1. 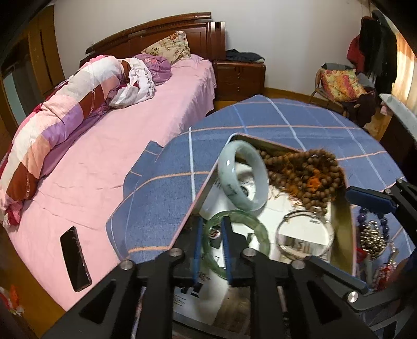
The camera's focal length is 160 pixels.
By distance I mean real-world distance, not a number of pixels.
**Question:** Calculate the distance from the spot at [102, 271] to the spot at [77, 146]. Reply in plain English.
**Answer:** About 56.4 centimeters.

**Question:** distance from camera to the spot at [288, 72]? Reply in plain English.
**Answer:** Roughly 150.0 centimeters from the viewpoint.

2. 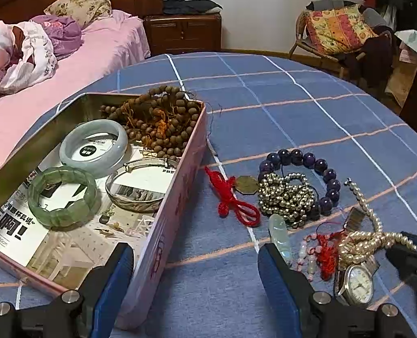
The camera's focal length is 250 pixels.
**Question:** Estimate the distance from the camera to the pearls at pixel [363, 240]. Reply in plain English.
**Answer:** Estimated at 16.3 centimeters.

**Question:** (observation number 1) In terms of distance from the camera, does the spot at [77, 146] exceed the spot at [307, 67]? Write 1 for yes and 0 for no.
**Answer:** 0

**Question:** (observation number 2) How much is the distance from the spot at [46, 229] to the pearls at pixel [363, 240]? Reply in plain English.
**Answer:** Just about 25.1 centimeters.

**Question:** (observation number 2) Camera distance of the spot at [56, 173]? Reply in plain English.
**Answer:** I'd say 19.9 centimeters.

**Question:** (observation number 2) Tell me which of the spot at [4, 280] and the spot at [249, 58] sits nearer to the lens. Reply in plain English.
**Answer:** The spot at [4, 280] is closer to the camera.

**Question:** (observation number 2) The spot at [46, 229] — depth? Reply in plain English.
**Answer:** Roughly 16.6 centimeters from the viewpoint.

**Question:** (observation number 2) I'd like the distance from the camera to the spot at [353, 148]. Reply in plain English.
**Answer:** I'd estimate 26.7 centimeters.

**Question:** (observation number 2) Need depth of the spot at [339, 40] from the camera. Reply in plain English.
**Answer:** 116.4 centimeters, roughly.

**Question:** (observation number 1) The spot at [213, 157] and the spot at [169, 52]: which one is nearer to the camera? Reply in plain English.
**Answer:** The closer one is the spot at [213, 157].

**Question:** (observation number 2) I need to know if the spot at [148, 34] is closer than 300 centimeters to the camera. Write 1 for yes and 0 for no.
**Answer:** 1

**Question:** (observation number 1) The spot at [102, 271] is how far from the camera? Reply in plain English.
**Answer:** Around 23.7 centimeters.

